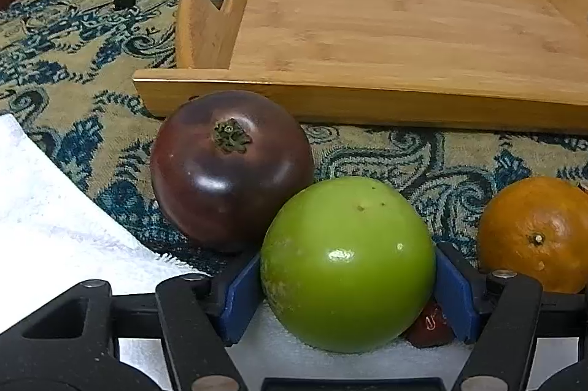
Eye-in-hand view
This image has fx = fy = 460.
To blur out the part of the patterned cloth located at (18, 77) for privacy, which half of the image can stay sharp, left or right? right
If arms enter from the left and right edges of the photo and the nearer arm always does the grasp, should the left arm take the patterned cloth located at (18, 77)? yes
